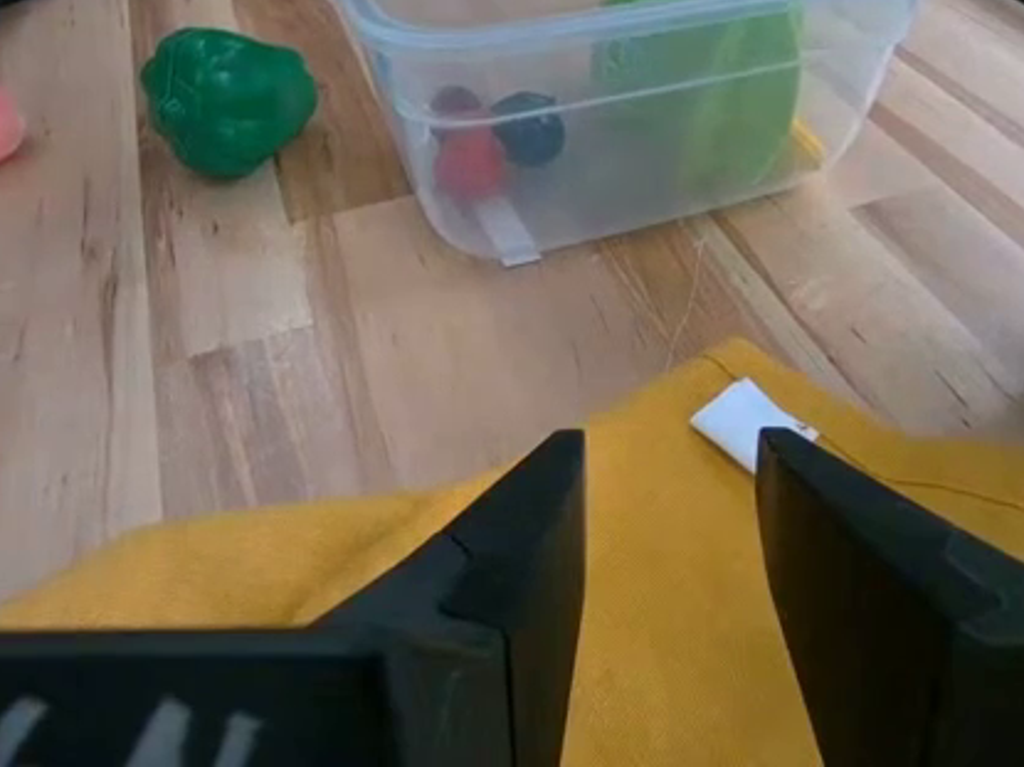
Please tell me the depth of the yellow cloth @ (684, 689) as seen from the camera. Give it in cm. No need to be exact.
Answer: It's 16 cm away.
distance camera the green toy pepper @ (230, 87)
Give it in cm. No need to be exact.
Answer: About 26 cm from the camera.
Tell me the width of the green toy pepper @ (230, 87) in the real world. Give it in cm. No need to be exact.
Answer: About 5 cm.
